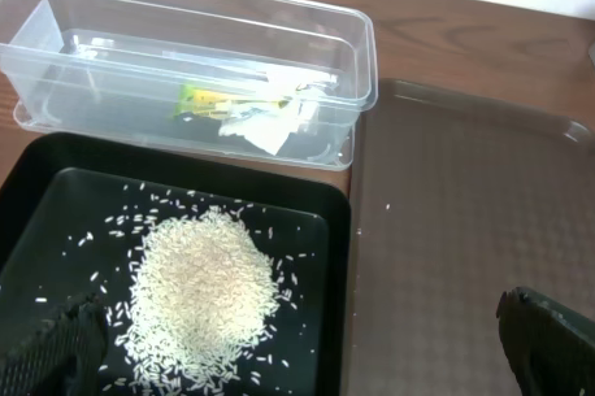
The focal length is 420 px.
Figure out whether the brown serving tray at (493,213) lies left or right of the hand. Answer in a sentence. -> The side of the gripper that the brown serving tray at (493,213) is on is the right.
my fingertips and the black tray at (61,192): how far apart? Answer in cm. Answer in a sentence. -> Measured at the fingertips, my distance to the black tray at (61,192) is 33.6 centimeters.
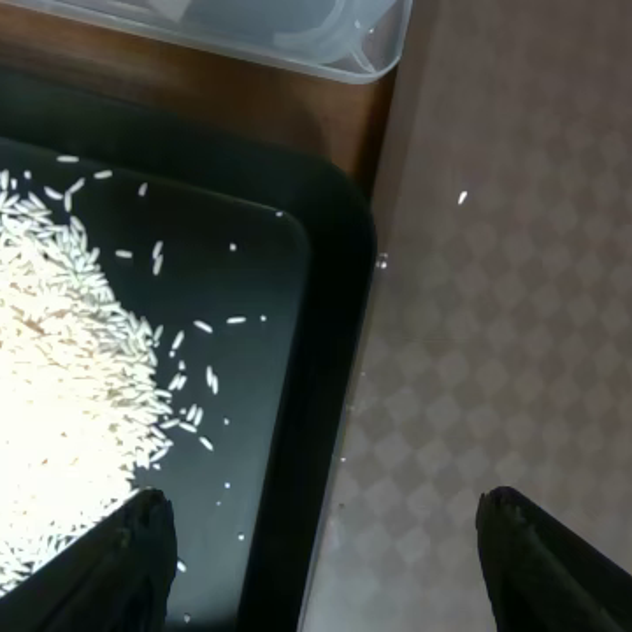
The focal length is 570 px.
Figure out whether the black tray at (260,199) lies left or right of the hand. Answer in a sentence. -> The side of the gripper that the black tray is on is the left.
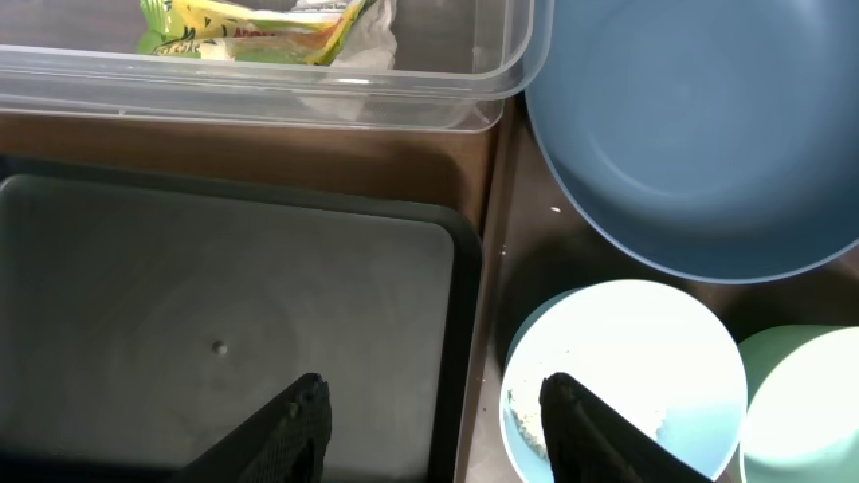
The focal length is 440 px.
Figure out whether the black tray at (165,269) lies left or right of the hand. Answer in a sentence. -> The side of the gripper that the black tray is on is the left.
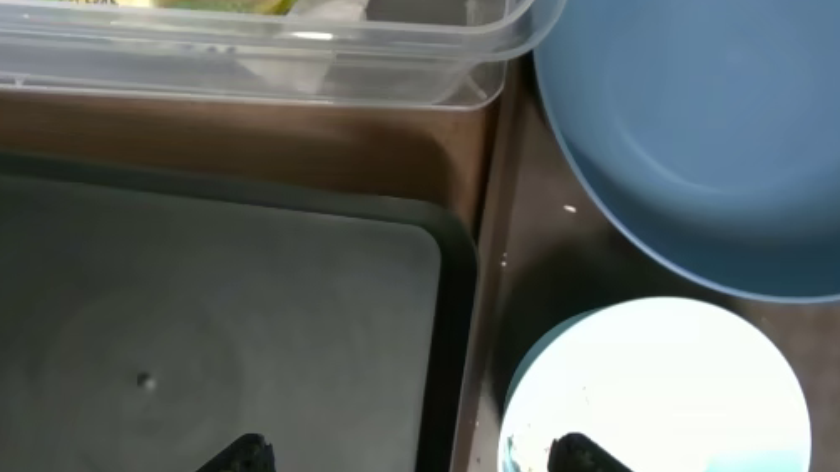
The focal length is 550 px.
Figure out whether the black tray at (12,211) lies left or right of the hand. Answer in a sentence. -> The side of the gripper that the black tray is on is the left.
